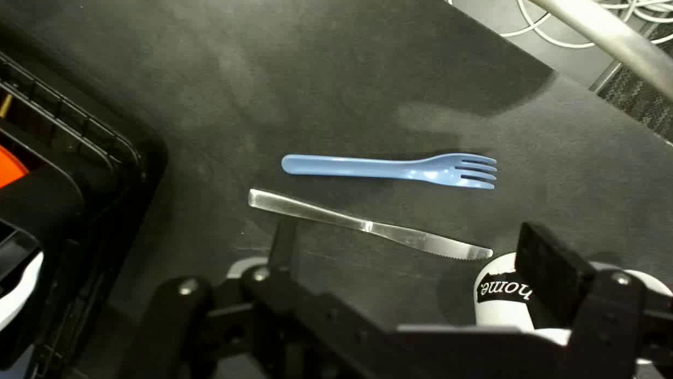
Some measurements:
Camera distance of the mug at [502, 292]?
29.3 cm
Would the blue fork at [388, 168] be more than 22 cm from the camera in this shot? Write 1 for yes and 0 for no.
1
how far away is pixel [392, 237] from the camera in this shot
35.0 cm
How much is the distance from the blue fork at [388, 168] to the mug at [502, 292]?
12.6 cm
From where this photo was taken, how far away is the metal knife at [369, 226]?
35.2 cm
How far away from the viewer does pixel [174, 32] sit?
33.0 cm
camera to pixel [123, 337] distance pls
49.6 cm
